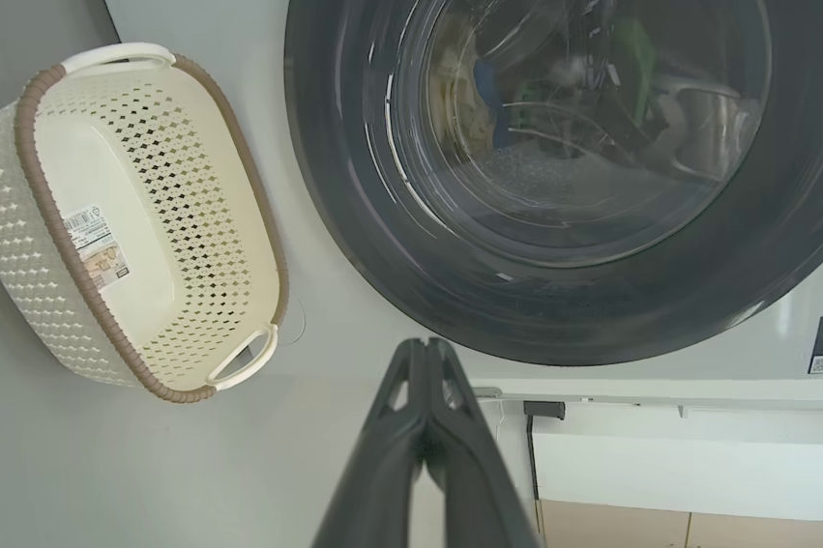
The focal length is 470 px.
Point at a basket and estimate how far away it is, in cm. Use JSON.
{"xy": [106, 179], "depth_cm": 49.3}
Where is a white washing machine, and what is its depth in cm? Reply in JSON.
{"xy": [643, 161], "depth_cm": 42.5}
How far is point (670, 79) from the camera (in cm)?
39.4
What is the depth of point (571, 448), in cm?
378.9
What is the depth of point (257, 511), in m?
0.696
